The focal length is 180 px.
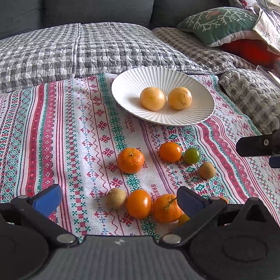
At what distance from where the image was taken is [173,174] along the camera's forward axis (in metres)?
0.262

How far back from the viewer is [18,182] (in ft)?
0.692

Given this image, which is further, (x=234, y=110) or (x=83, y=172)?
(x=234, y=110)

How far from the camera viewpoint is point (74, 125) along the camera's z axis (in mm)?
297

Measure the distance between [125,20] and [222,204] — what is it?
917 mm

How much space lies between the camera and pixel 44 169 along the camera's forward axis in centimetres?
23.6

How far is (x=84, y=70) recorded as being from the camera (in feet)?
1.346

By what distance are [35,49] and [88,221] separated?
480 millimetres

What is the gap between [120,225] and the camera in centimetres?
20.1

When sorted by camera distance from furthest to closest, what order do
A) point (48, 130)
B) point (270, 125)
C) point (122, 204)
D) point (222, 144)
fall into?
1. point (270, 125)
2. point (222, 144)
3. point (48, 130)
4. point (122, 204)

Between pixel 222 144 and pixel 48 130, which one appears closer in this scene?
pixel 48 130

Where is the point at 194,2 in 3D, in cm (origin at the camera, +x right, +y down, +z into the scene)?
(32.9, -76.0, 75.0)

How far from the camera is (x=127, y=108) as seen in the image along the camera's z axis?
11.72 inches

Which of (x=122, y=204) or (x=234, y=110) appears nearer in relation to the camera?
(x=122, y=204)

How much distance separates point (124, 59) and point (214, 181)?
0.361 m

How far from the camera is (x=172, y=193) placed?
0.782ft

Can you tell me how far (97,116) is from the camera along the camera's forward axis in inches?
12.47

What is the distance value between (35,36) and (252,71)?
2.681 ft

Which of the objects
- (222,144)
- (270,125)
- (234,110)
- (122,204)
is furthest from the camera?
(234,110)

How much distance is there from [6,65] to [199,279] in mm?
541

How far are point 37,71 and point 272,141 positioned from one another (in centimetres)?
46.6

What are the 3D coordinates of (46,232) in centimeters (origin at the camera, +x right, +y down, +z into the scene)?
(-3.7, 3.7, 5.8)

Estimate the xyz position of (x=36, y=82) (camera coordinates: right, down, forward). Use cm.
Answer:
(-25.1, -14.5, 37.2)
